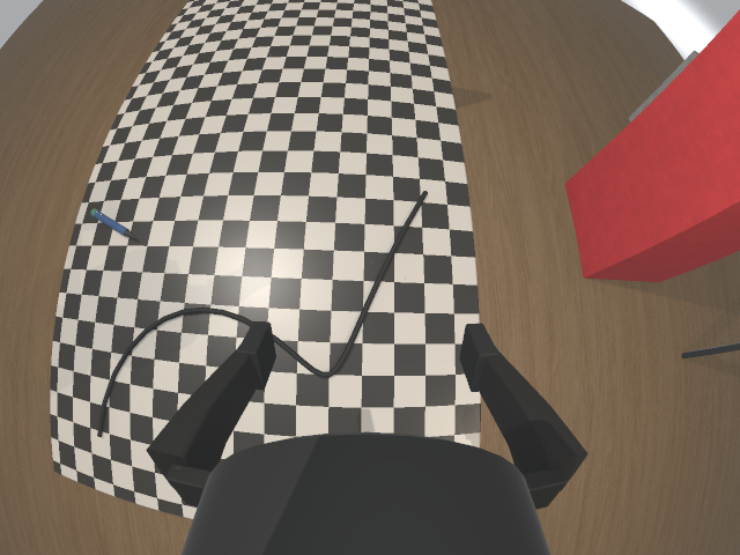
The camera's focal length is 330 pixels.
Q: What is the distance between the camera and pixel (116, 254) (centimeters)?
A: 31.7 centimeters.
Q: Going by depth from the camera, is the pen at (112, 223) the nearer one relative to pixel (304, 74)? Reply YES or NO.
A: YES.
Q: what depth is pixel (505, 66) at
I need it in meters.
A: 1.551 meters.
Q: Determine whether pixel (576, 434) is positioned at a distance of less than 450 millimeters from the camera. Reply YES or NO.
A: NO.
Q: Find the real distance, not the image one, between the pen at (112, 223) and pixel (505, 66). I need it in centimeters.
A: 201.8 centimeters.
